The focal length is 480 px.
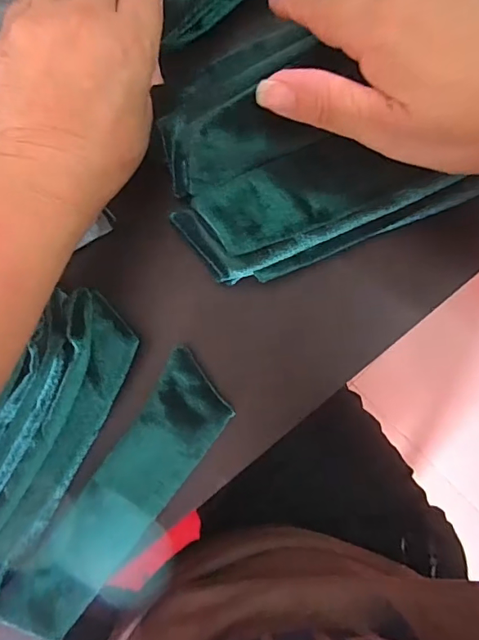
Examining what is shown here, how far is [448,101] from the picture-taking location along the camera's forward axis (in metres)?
0.191

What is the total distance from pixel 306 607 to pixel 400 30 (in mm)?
312

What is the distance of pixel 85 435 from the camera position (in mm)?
265

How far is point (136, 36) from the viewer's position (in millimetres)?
207

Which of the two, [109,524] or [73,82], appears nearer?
[73,82]

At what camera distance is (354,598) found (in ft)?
1.002

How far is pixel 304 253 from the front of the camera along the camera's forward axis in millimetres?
256

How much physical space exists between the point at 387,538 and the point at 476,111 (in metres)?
0.329

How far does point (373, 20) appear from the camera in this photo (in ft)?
0.649

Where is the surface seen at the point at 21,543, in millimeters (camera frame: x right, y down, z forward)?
(-125, 127, 270)

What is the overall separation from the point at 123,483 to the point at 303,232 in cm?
16.8

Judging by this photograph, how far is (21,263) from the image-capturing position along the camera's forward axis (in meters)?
0.191

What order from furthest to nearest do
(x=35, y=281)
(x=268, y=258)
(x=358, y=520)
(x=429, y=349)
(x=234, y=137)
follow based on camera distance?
(x=429, y=349)
(x=358, y=520)
(x=268, y=258)
(x=234, y=137)
(x=35, y=281)

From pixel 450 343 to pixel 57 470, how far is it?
835mm

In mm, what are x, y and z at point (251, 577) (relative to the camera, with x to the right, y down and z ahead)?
(7, 176, 336)

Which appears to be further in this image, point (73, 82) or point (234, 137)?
point (234, 137)

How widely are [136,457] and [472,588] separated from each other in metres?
0.206

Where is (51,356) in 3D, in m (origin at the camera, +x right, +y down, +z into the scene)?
(-0.098, 0.019, 0.244)

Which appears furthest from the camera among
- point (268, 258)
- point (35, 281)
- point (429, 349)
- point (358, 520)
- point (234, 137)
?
point (429, 349)

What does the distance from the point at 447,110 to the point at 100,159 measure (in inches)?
5.77

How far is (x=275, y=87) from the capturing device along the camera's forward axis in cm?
21.3

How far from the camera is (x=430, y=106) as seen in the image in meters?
0.195
